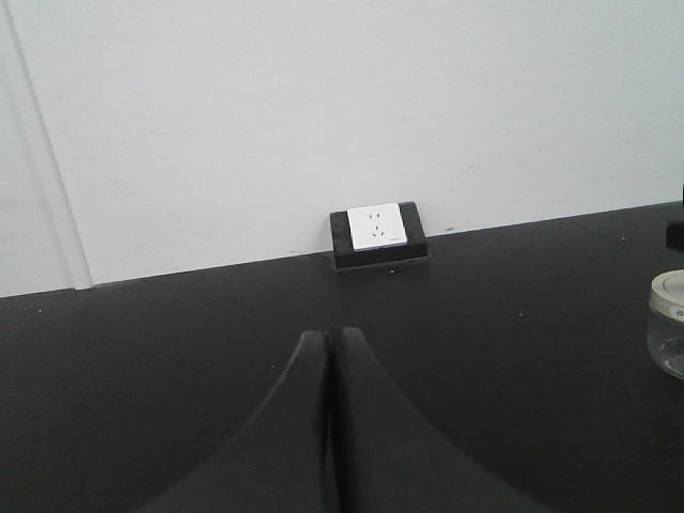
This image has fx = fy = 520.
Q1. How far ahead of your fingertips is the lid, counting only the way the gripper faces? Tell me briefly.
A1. Something like 28.8 centimeters.

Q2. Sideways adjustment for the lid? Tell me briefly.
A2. 29.1 centimeters to the right or so.

